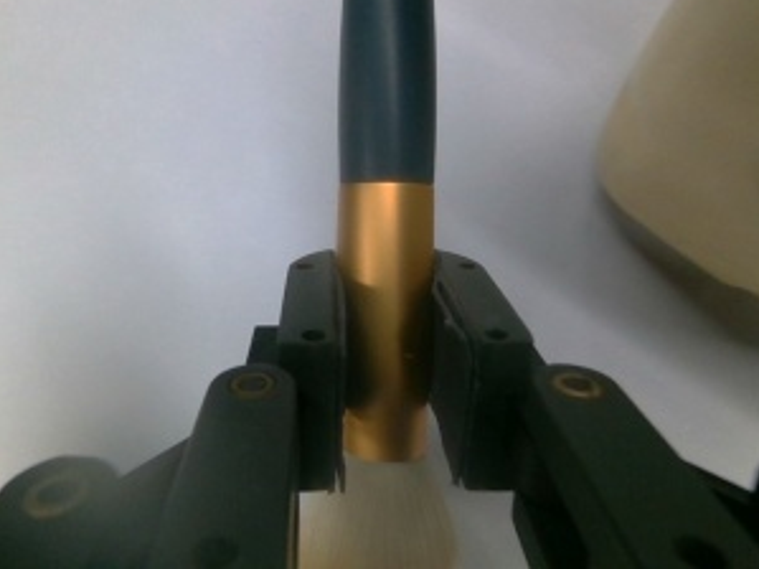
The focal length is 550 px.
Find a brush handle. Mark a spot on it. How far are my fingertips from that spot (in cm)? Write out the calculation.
Where the fingertips would meet: pixel (375, 295), depth ≈ 11.2 cm
Brush handle: pixel (387, 29), depth ≈ 7.6 cm
Ahead = object depth − fingertip depth = 7.6 − 11.2 = -3.6 cm
Right of the fingertips ≈ -0.1 cm
Down from the fingertips ≈ -3.9 cm
Distance = √(ahead² + right² + down²) = √((-3.6)² + (-0.1)² + (-3.9)²) = 5.3 cm
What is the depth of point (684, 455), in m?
0.13
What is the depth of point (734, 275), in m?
0.13
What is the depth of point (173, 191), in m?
0.18
